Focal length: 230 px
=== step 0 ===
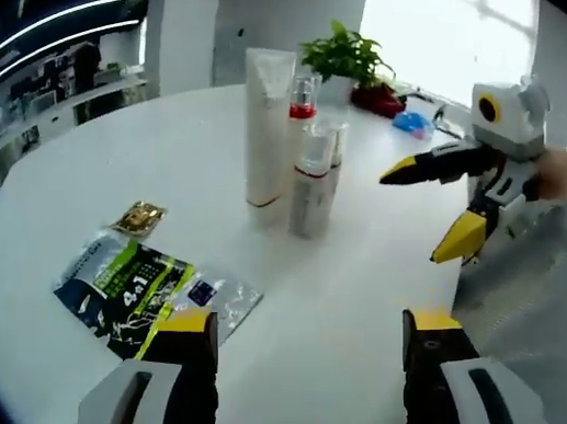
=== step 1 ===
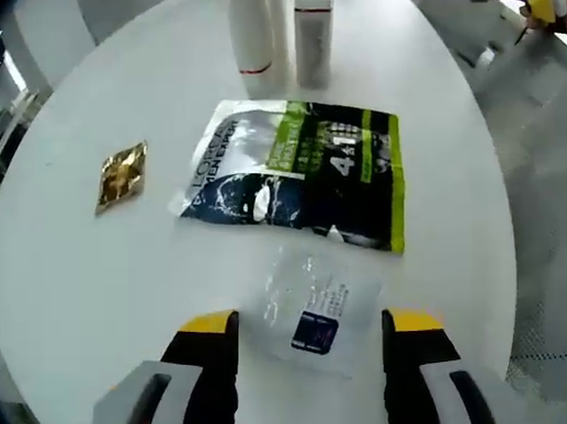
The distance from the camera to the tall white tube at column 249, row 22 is 4.7 inches.
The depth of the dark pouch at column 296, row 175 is 5.9 inches.
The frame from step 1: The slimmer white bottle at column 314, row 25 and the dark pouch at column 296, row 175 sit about 4.6 inches from each other.
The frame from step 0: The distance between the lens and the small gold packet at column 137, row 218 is 10.1 inches.
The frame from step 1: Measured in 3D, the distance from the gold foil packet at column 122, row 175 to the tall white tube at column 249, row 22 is 6.5 inches.
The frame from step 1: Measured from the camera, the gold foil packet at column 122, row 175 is 6.8 inches away.
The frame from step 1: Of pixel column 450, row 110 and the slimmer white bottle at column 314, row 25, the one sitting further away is pixel column 450, row 110.
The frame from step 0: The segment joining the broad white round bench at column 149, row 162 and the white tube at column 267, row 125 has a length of 11.6 inches.
